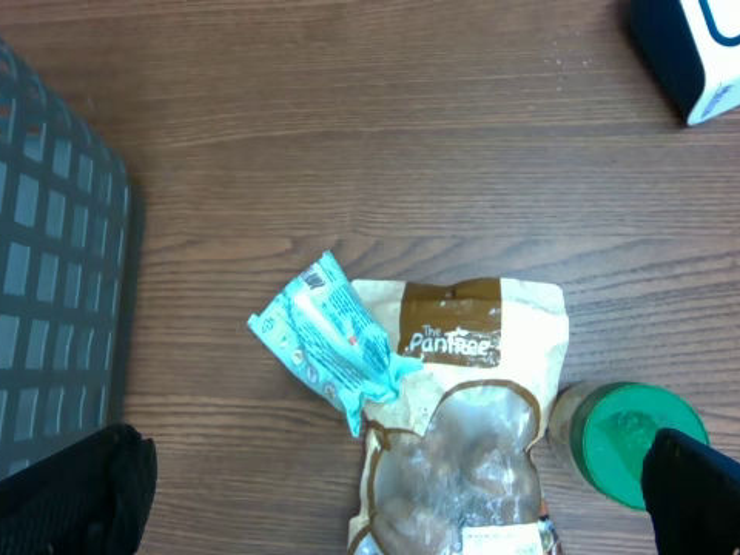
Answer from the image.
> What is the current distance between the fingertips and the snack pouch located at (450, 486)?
24.2 centimetres.
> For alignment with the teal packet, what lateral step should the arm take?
4.5 centimetres to the left.
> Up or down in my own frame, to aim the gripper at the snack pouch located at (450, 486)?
Down.
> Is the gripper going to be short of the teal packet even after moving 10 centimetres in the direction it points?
Yes.
